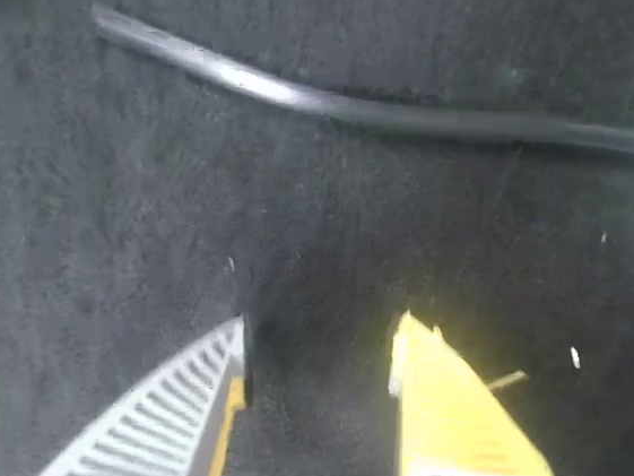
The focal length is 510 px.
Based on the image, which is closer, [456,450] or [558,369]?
[456,450]

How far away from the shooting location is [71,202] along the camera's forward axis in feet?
0.388

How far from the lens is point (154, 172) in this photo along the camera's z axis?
11.8cm

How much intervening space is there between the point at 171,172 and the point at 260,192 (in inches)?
0.83

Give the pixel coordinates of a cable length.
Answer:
(380,112)

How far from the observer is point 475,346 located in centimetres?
13.0

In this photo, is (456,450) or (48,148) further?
(48,148)

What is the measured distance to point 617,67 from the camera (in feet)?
0.385

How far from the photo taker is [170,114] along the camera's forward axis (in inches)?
4.53

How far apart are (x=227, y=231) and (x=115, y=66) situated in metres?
0.044

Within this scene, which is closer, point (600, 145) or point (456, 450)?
point (456, 450)

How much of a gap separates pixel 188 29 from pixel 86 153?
0.118ft

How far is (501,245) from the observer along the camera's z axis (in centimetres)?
12.5

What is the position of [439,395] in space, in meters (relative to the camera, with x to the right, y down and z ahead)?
(0.023, 0.029, 0.097)

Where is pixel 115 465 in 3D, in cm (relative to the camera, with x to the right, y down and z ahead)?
(-3.0, 3.4, 7.7)

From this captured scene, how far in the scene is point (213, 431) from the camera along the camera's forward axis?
8.9 centimetres

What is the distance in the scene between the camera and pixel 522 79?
11.7cm

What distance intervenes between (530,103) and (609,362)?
0.224ft
